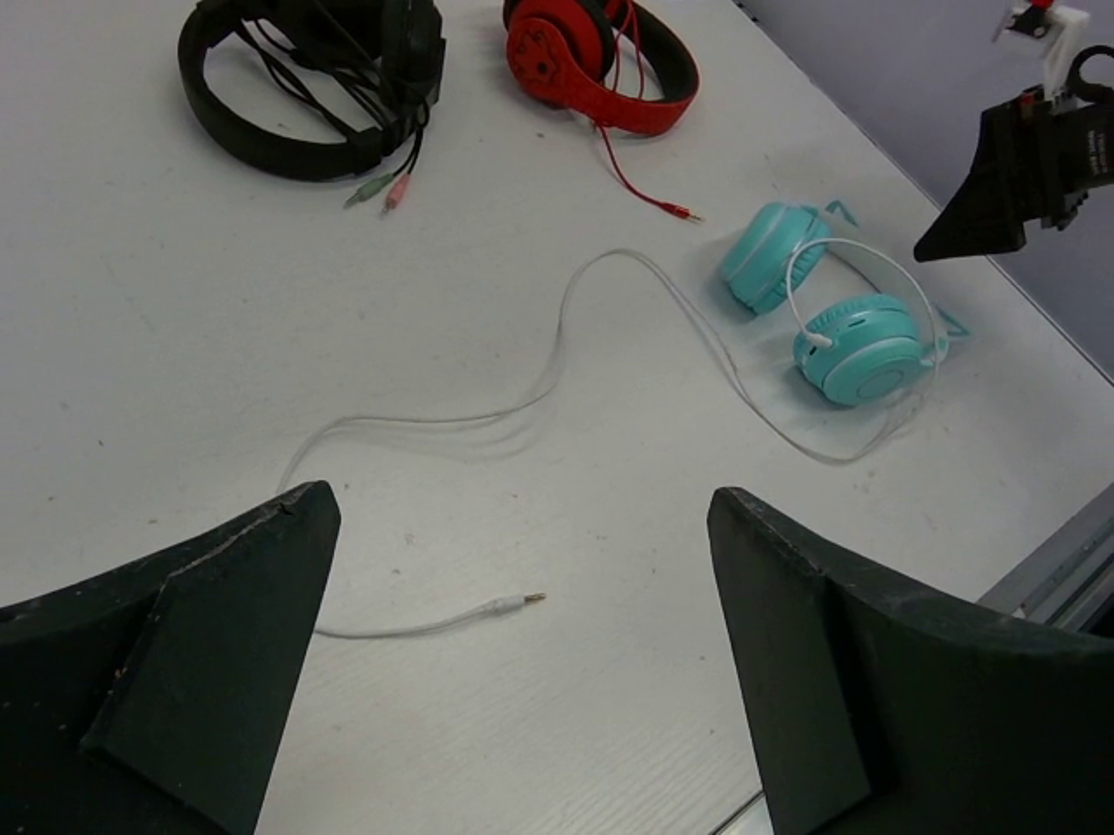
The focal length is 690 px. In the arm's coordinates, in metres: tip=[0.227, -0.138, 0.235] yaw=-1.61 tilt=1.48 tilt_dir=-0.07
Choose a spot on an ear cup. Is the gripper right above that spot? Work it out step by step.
Ear cup: at (876, 355)
Where the gripper would land: (400, 705)
Error right in the picture ≈ 0.281 m
Error up in the picture ≈ 0.223 m
Picture right, in the arm's axes = (cos(yaw), sin(yaw)) = (cos(-1.61), sin(-1.61)) = (-0.039, -0.999)
Picture up, in the arm's axes = (-sin(yaw), cos(yaw)) = (0.999, -0.039)
Move = error right · picture right + error up · picture up = 0.281 · (-0.039, -0.999) + 0.223 · (0.999, -0.039) = (0.212, -0.289) m
Goal = tip + move = (0.227, -0.138) + (0.212, -0.289) = (0.439, -0.427) m
Length of the move = √(0.212² + (-0.289)²) = 0.358 m
Lined up (within 0.02 m)? 0.358 ≥ 0.02, so no
